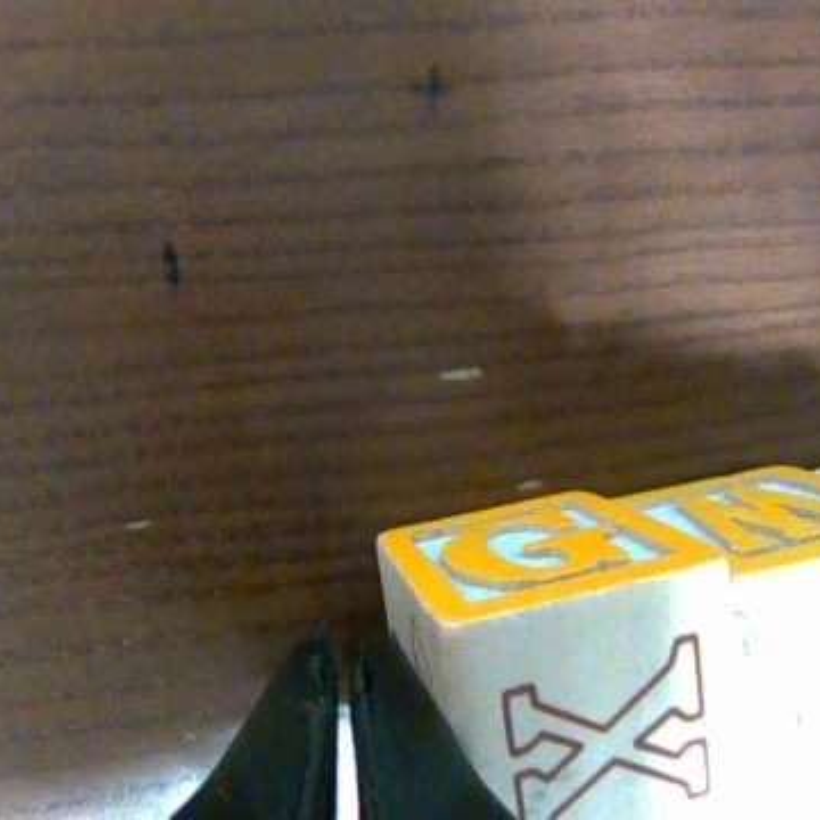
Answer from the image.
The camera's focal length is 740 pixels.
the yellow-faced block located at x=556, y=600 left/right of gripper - right
